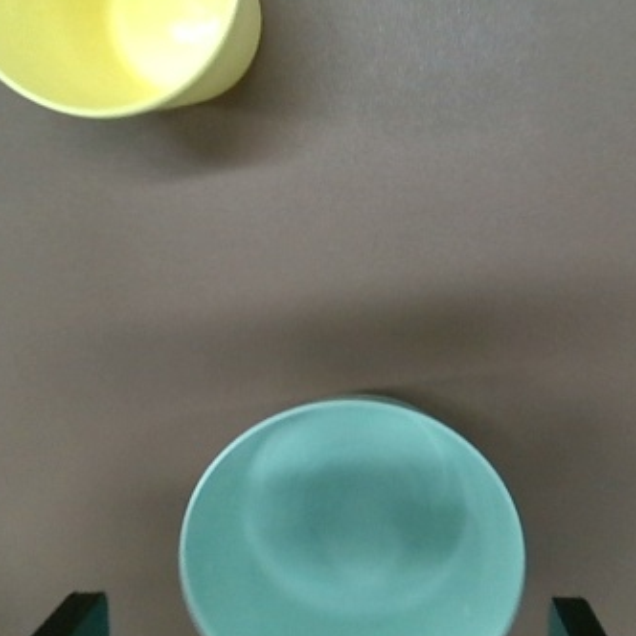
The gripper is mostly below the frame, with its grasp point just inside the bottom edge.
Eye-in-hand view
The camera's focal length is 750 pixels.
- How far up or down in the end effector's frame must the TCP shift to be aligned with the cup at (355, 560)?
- down by 1.8 in
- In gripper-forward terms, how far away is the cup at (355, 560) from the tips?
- ~5.4 in
